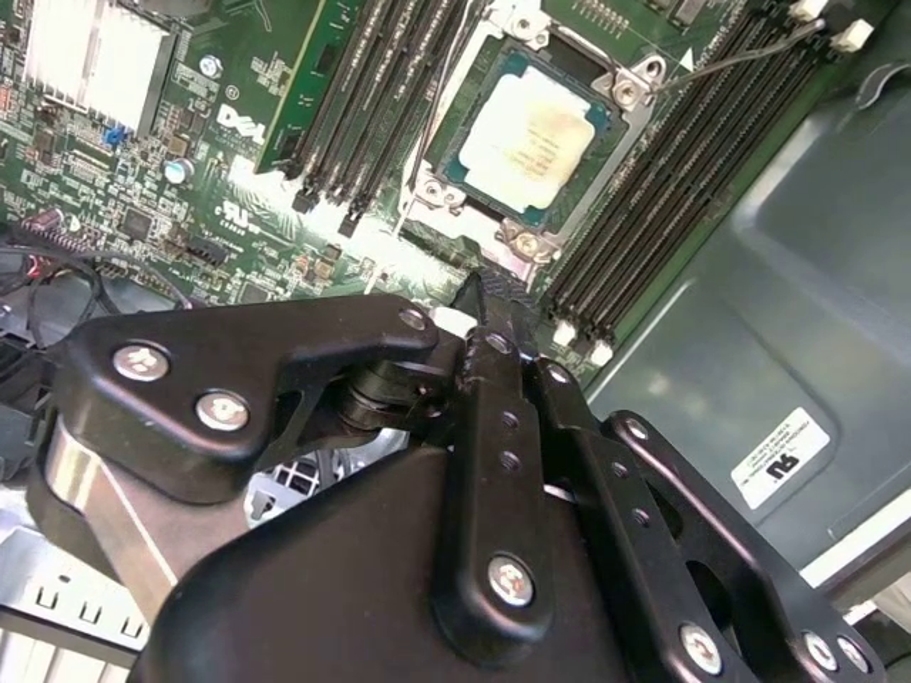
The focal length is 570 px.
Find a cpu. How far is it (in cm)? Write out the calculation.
Position in the image: (530, 131)
Edge pixels: (493, 198), (560, 84)
Size in pixels = √((560 - 493)² + (198 - 84)²) = 132 px
True size ≈ 4.9 cm
Distance = focal length · true size / size in pixels = 570 · 4.9 / 132 = 21.2 cm
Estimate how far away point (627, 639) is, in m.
0.068
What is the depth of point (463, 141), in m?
0.221
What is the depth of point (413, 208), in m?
0.233
